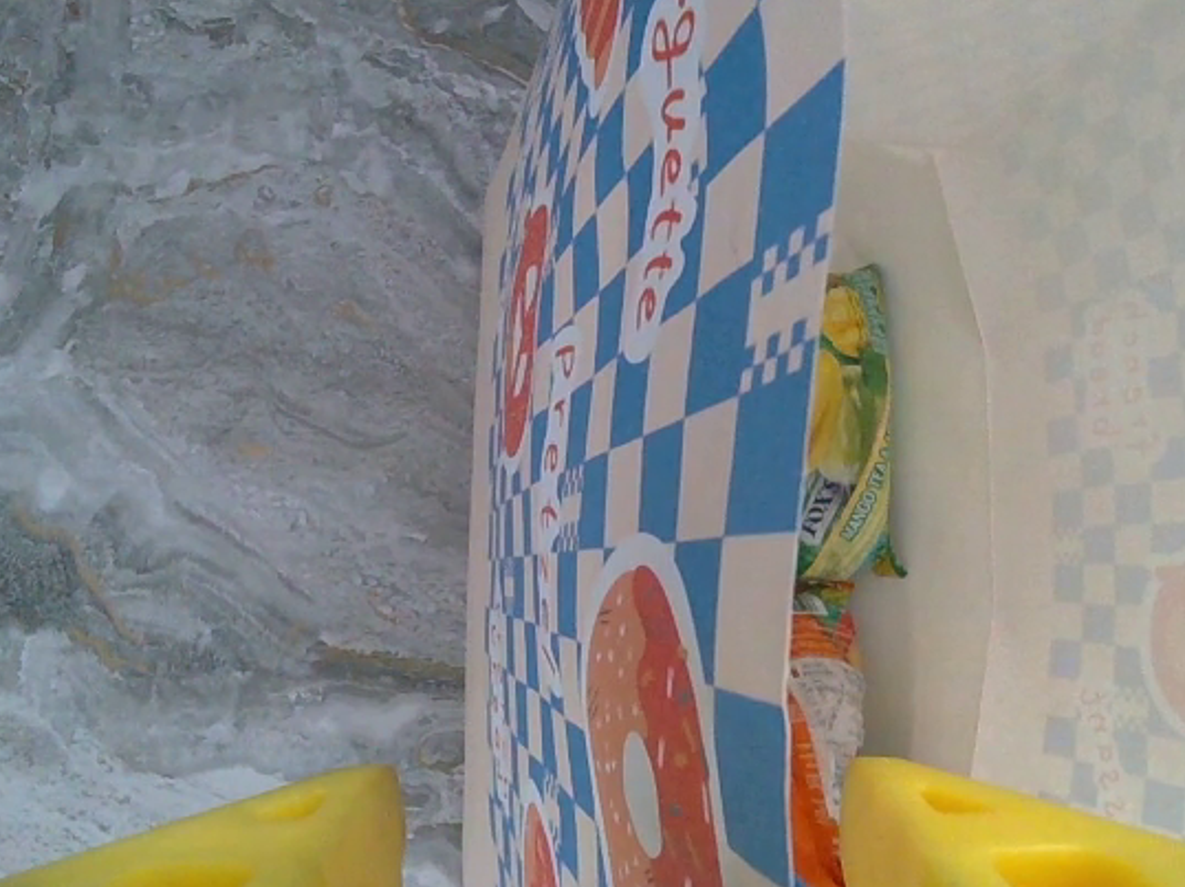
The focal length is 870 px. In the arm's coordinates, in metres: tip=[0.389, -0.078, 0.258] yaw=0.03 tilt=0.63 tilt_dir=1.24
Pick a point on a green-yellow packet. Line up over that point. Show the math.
Green-yellow packet: at (849, 428)
Where the gripper would land: (457, 664)
Offset right in the picture ≈ 0.145 m
Offset up in the picture ≈ 0.089 m
Picture right, in the arm's axes = (cos(yaw), sin(yaw)) = (cos(0.03), sin(0.03)) = (1.000, 0.030)
Picture up, in the arm's axes = (-sin(yaw), cos(yaw)) = (-0.030, 1.000)
Move = offset right × picture right + offset up × picture up = 0.145 × (1.000, 0.030) + 0.089 × (-0.030, 1.000) = (0.142, 0.093) m
Goal = tip + move = (0.389, -0.078) + (0.142, 0.093) = (0.531, 0.015) m
Distance to move = √(0.142² + 0.093²) = 0.170 m
Already lined up (within 0.02 m)? 0.170 ≥ 0.02, so no
